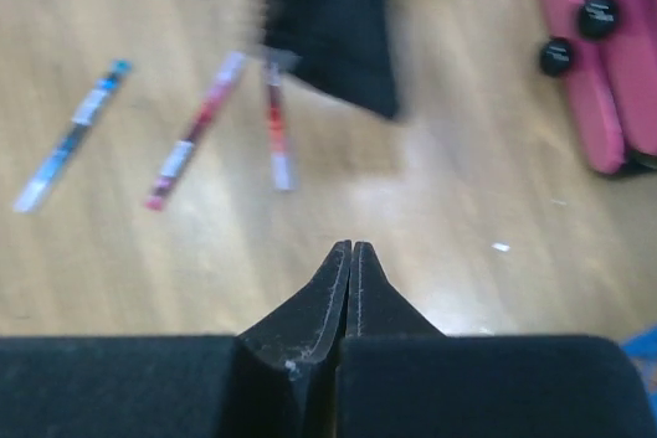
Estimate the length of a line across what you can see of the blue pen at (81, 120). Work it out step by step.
Real size ≈ 14.4 cm
Opposite edges: (21, 211), (122, 61)
Size in the image = √((122 − 21)² + (211 − 61)²) = 181 px
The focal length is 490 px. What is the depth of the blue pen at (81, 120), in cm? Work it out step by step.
Distance = focal length × real size / size in the image = 490 × 14.4 / 181 = 39.0 cm
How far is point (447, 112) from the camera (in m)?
0.389
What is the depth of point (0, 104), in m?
0.396
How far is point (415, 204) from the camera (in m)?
0.380
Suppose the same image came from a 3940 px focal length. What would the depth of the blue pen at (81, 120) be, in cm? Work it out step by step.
Distance = focal length × real size / size in the image = 3940 × 14.4 / 181 = 313.5 cm
